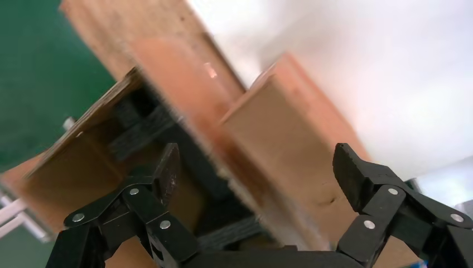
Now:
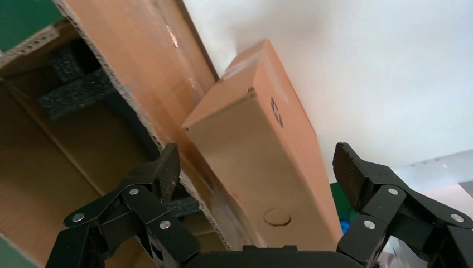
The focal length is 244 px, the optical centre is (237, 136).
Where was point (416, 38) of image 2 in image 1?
[426, 31]
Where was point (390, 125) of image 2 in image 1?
[424, 120]
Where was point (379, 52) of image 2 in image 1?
[391, 52]
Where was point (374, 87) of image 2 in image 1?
[396, 85]
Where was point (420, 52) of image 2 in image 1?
[434, 43]
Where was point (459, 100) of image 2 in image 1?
out of view
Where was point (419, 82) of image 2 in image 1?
[442, 71]
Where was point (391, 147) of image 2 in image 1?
[432, 142]
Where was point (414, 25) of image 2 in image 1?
[420, 20]
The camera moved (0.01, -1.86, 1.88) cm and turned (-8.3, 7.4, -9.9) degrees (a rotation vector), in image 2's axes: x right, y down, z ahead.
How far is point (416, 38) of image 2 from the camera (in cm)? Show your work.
Same point in image 1: (426, 31)
Lens distortion: small
Corrected for the turn = (426, 31) rotated by (8.3, -7.4, 9.9) degrees = (407, 30)
Shift in x = 407 - 416 = -9 px, too small to triangulate
Depth ~ 32.7 cm
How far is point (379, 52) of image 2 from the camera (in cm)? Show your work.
Same point in image 1: (391, 52)
Lens distortion: small
Corrected for the turn = (391, 52) rotated by (8.3, -7.4, 9.9) degrees = (371, 44)
Shift in x = 371 - 379 = -8 px, too small to triangulate
Depth ~ 34.2 cm
